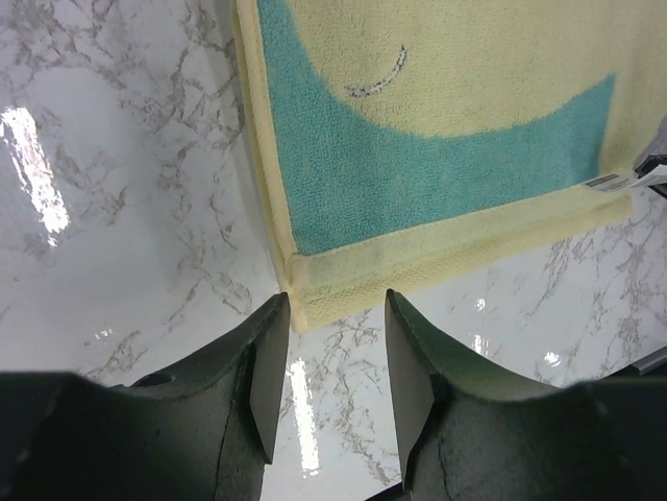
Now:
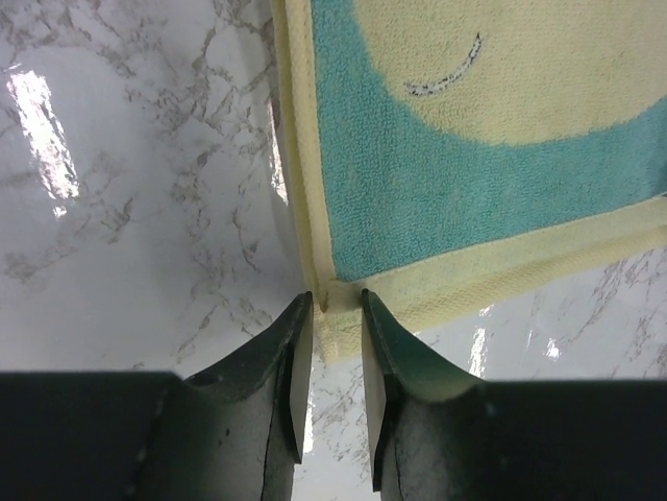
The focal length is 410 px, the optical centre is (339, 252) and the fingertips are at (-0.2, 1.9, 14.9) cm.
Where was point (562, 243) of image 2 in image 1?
[499, 224]
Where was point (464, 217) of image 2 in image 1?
[407, 200]
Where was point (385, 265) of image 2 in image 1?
[340, 241]
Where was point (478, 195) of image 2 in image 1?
[418, 181]
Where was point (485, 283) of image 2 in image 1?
[436, 260]
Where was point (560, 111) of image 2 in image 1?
[483, 108]
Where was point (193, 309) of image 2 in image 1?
[180, 282]
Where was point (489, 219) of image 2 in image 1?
[430, 202]
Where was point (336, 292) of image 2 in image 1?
[299, 265]
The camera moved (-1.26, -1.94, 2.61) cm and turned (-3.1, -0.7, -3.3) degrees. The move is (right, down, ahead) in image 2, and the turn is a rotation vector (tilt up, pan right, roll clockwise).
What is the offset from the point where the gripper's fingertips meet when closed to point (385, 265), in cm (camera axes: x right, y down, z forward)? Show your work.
Same point in image 1: (340, 241)
Lens distortion: small
Corrected for the turn = (340, 241) rotated by (3.1, 0.7, 3.3) degrees = (346, 219)
Disparity in y = 219 - 265 = -46 px
Pixels from centre = 219 - 252 = -33 px
Depth = (focal length * move down - pixels from centre * move ahead) / disparity = (410 * (-1.94) - (-33) * 2.61) / (-46) = (-795.4 - (-86.13)) / (-46) = -709.27 / (-46) = 15.4 cm
Right of the camera = (x - centre x) * depth / focal length = (385 - 339) * 15.4 / 410 = 1.7 cm
Down from the camera = (y - centre y) * depth / focal length = (265 - 252) * 15.4 / 410 = 0.5 cm
From the fingertips = (right, down, depth) - fingertips = (1.7, 0.5, 15.4) - (-0.2, 1.9, 14.9) = (1.9, -1.4, 0.5) cm
Between the fingers? maybe
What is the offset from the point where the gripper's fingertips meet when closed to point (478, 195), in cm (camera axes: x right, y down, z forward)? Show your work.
Same point in image 1: (418, 181)
Lens distortion: small
Corrected for the turn = (418, 181) rotated by (3.1, 0.7, 3.3) degrees = (429, 163)
Disparity in x = 429 - 478 = -49 px
Pixels from centre = 429 - 339 = 90 px
Depth = (focal length * move right - pixels from centre * move ahead) / disparity = (410 * (-1.26) - 90 * 2.61) / (-49) = (-516.6 - 234.9) / (-49) = -751.5 / (-49) = 15.3 cm
Right of the camera = (x - centre x) * depth / focal length = (478 - 339) * 15.3 / 410 = 5.2 cm
Down from the camera = (y - centre y) * depth / focal length = (195 - 252) * 15.3 / 410 = -2.1 cm
From the fingertips = (right, down, depth) - fingertips = (5.2, -2.1, 15.3) - (-0.2, 1.9, 14.9) = (5.4, -4.0, 0.4) cm
Between the fingers? no
